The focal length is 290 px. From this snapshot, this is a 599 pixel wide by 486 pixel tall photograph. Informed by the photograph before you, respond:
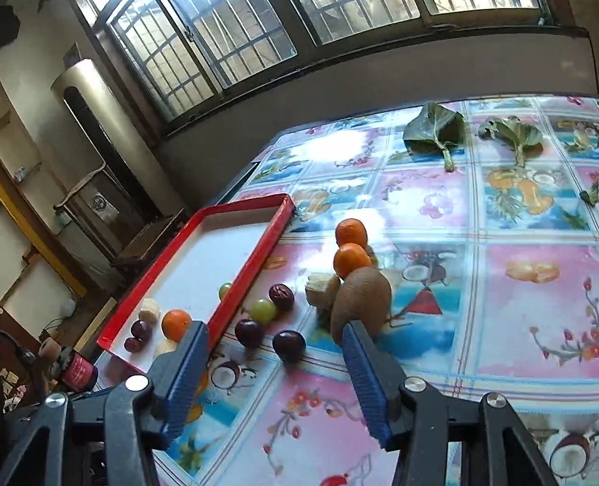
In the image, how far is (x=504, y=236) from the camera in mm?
222

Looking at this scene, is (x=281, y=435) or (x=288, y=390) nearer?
(x=281, y=435)

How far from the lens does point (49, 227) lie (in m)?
1.396

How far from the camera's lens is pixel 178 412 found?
0.070m

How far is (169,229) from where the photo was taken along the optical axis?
141.7 cm

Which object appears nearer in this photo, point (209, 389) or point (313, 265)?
point (209, 389)

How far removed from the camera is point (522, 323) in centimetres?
15.9

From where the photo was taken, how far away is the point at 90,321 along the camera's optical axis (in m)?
1.356

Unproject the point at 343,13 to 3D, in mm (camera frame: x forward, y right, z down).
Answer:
(1079, 240, -1112)

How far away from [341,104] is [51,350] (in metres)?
1.340

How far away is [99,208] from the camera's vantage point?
4.592 ft

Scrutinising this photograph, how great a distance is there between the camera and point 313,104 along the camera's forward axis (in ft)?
4.183

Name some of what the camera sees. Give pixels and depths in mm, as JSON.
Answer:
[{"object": "red tray", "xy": [258, 250], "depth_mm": 319}, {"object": "kiwi", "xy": [361, 298], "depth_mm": 196}]

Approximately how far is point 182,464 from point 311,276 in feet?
0.649

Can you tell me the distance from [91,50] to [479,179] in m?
2.356

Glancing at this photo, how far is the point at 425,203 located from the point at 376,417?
0.277 metres

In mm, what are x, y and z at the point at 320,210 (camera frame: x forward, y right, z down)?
(383, 27, -42)

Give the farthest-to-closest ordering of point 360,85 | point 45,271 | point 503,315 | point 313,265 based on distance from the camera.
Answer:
point 45,271
point 360,85
point 313,265
point 503,315
